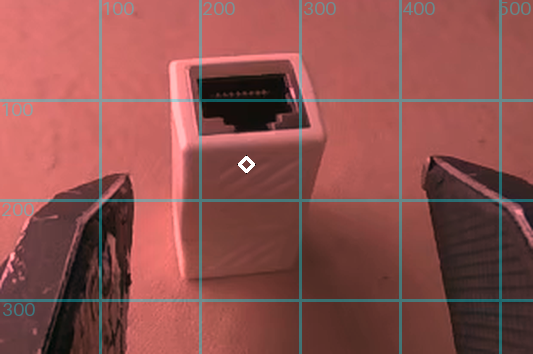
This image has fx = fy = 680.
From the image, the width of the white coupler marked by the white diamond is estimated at two centimetres.
